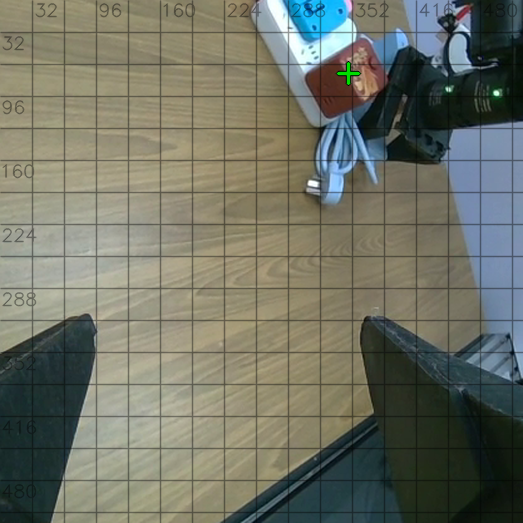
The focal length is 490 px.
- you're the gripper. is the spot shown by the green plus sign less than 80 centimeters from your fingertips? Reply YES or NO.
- YES
